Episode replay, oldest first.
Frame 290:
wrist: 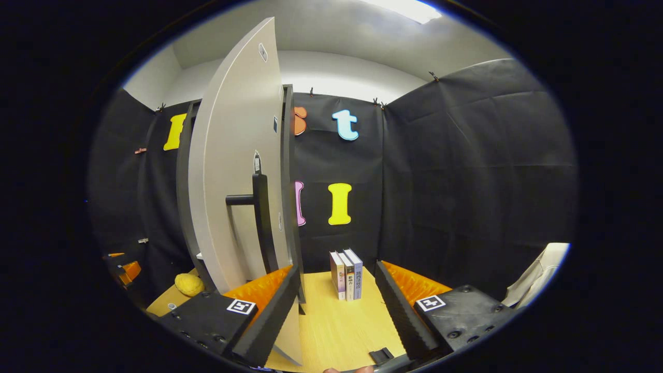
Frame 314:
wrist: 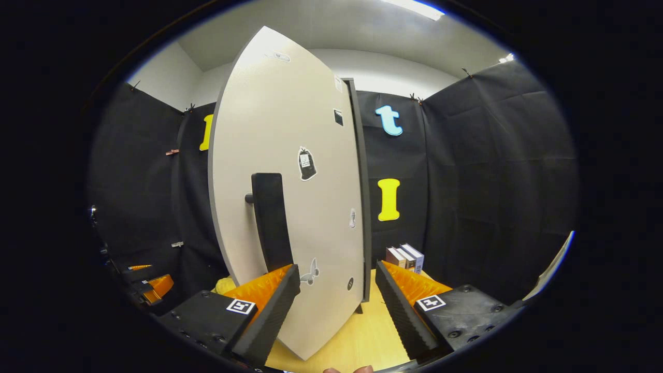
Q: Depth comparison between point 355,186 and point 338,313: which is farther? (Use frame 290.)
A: point 355,186
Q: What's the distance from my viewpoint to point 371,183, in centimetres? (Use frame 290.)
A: approximately 106.4 cm
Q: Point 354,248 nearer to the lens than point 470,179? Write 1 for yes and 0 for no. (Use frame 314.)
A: 1
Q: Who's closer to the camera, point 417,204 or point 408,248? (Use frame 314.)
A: point 408,248
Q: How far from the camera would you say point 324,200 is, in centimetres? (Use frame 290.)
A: approximately 97.7 cm
